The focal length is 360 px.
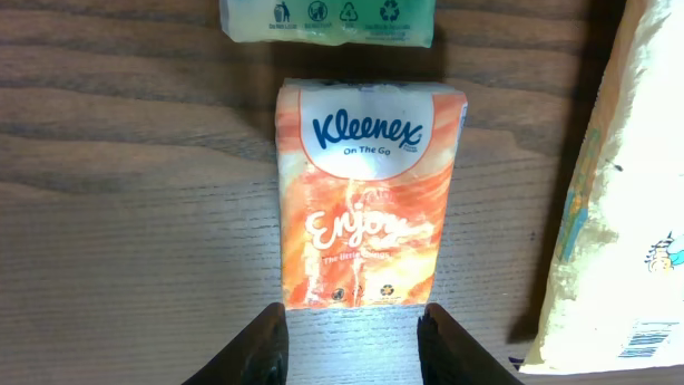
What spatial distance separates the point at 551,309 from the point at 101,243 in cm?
17.8

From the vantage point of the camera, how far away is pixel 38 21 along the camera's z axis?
4.23 inches

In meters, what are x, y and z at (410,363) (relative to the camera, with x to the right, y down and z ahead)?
(0.035, 0.086, 0.181)

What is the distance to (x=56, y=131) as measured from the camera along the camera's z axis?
0.12m

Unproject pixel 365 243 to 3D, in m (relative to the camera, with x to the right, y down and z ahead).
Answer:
(0.008, 0.016, 0.114)

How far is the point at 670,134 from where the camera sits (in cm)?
10.9

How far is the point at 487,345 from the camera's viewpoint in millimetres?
178

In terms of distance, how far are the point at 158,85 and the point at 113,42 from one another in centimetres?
1.7

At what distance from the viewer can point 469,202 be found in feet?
0.46

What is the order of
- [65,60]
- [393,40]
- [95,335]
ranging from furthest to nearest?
[95,335] > [65,60] > [393,40]

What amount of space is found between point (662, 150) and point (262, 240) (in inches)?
5.54

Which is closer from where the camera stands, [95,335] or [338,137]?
[338,137]

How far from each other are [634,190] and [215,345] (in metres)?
0.18

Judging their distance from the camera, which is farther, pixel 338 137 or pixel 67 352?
pixel 67 352

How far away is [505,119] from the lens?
0.13m

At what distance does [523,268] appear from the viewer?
0.515ft

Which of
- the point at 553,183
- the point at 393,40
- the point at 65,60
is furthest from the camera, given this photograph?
the point at 553,183

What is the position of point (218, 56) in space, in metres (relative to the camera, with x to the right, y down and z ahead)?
(-0.038, -0.042, 0.114)

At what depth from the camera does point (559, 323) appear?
0.451 ft

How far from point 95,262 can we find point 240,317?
0.204 ft

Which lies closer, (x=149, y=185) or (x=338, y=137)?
(x=338, y=137)

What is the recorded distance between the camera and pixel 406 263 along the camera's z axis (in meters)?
0.12

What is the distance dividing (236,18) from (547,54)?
9.9 centimetres
